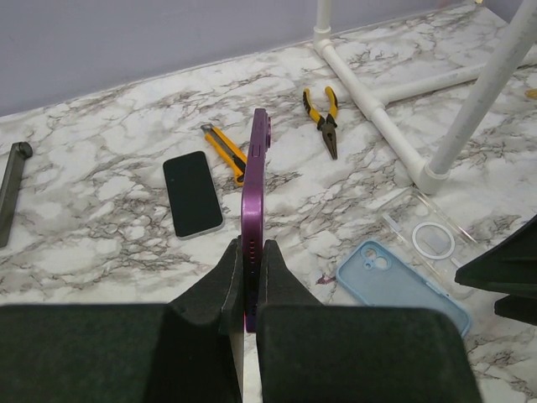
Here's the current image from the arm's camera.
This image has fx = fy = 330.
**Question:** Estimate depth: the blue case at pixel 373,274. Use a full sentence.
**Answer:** The photo places the blue case at pixel 373,274 at a depth of 41.6 cm.

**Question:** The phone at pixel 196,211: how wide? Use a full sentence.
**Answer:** The span of the phone at pixel 196,211 from edge to edge is 6.8 cm.

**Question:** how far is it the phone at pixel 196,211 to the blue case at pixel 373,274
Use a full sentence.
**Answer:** The distance separating the phone at pixel 196,211 and the blue case at pixel 373,274 is roughly 25.6 cm.

